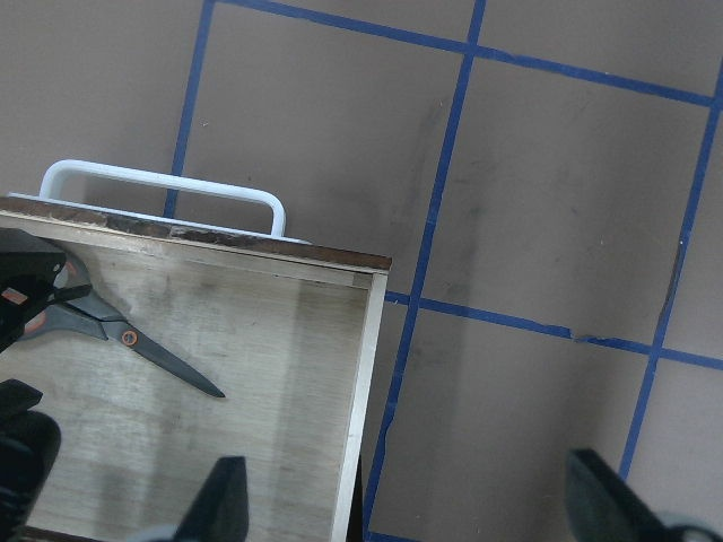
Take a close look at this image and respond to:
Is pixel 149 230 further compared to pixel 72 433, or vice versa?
pixel 72 433

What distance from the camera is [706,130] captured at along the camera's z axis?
0.485 meters

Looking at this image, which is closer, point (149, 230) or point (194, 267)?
point (149, 230)

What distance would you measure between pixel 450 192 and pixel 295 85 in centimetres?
17.3

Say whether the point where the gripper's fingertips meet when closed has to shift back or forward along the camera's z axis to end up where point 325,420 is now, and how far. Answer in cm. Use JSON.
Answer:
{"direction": "forward", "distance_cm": 22.7}

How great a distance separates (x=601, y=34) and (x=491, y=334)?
29.4 cm

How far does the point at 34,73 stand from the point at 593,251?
54.5 centimetres

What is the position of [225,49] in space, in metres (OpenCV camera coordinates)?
(-0.126, -0.205, 0.478)

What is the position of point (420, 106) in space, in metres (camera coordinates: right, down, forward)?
(0.053, -0.153, 0.483)

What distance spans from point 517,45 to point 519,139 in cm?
8.4

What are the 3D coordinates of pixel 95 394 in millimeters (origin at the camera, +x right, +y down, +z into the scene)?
(-195, 89, 382)

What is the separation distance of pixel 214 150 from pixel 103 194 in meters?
0.112

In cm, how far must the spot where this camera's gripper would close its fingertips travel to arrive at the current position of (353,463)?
19.4

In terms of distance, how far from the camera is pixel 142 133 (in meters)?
0.485

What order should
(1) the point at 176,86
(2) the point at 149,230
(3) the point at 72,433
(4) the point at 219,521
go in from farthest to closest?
(1) the point at 176,86 → (3) the point at 72,433 → (2) the point at 149,230 → (4) the point at 219,521

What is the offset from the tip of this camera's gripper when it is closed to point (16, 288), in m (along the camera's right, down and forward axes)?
(-0.185, -0.050, 0.101)

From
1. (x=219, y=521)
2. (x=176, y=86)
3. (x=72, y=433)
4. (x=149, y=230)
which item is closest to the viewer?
(x=219, y=521)

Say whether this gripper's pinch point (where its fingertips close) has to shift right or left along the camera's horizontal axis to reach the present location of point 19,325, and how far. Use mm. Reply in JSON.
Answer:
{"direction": "left", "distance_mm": 189}

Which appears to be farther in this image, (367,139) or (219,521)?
(367,139)

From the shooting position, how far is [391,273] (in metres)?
0.495

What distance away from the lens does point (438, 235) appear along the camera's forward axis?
0.492 m

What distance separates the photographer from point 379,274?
1.129 feet

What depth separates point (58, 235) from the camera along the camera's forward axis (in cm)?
34.7

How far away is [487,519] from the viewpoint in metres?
0.514

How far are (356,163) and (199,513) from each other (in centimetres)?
40.4

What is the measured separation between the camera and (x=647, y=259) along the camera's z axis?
0.494 metres

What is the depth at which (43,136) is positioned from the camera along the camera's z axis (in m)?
0.485
